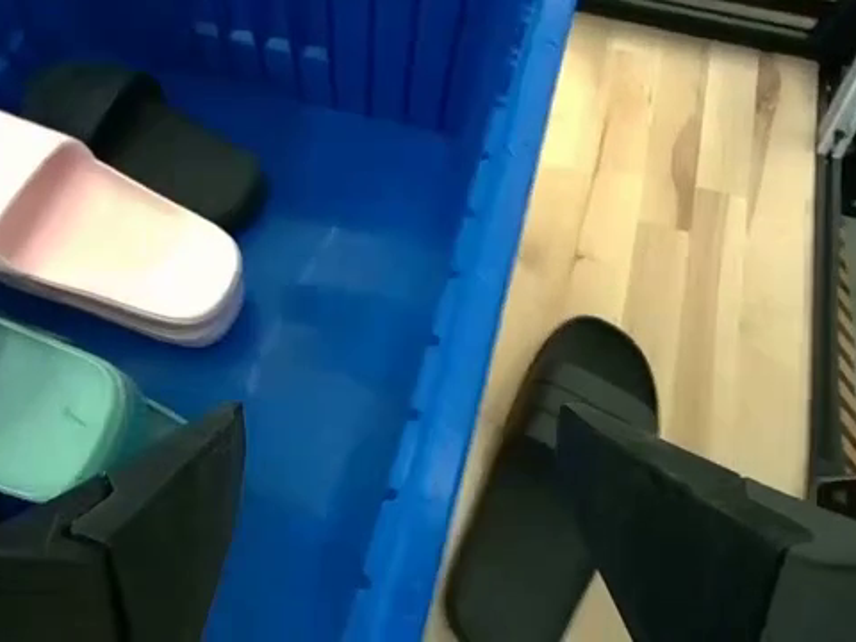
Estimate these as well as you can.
**Question:** From the camera's view, which side of the dark slide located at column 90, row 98, left or right, is farther from the gripper?
**Answer:** left

**Question:** For someone standing in front of the camera and facing it, is the dark slide to their right or left?
**Answer:** right

